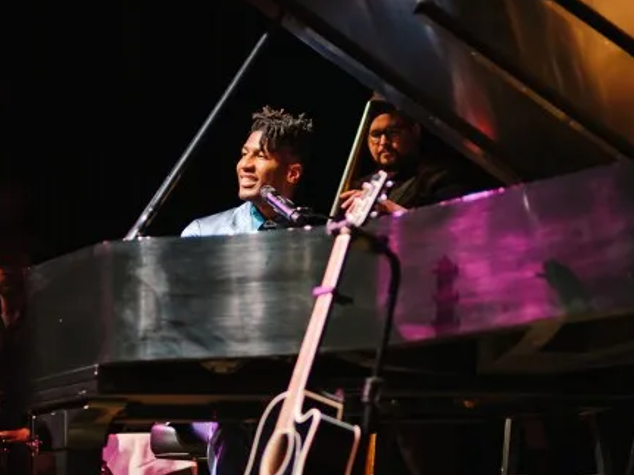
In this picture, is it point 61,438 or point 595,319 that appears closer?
point 595,319

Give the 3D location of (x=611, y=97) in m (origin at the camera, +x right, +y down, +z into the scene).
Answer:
(0.73, -0.35, 7.42)

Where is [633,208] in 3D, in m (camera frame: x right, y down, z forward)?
(0.58, -0.05, 5.55)

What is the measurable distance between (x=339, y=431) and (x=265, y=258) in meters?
0.69

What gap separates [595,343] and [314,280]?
69 cm

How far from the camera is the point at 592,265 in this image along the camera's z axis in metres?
5.65

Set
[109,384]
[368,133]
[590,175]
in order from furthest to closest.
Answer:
[368,133]
[109,384]
[590,175]

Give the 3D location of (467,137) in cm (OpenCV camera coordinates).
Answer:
(39, -26, 786)

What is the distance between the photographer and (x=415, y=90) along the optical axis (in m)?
7.74

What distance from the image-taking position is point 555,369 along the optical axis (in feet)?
24.0

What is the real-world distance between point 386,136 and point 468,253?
3493 millimetres

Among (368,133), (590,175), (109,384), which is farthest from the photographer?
(368,133)

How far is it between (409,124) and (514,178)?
59.5 inches

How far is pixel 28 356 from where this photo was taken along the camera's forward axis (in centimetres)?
719

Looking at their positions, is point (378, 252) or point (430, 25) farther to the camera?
point (430, 25)

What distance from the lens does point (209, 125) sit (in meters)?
7.94

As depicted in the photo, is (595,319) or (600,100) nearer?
(595,319)

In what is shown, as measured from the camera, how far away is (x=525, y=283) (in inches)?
229

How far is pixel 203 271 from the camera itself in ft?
21.4

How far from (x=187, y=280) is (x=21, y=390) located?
88cm

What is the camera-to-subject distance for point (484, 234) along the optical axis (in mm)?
5949

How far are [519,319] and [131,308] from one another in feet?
3.65

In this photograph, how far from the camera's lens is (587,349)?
22.0 feet
